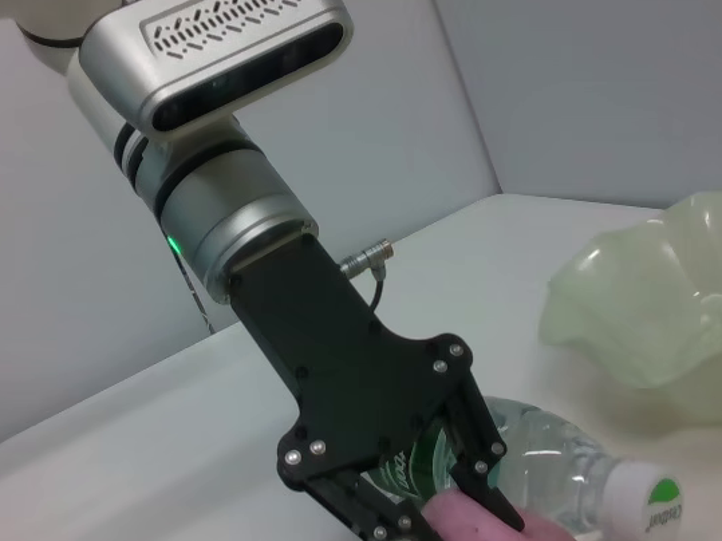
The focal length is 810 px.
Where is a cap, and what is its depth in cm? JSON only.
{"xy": [640, 501], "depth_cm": 30.6}
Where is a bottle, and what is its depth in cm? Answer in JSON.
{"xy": [553, 474], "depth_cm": 33.8}
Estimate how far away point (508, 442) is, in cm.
35.4
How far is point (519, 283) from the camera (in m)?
0.649
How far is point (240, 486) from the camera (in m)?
0.520
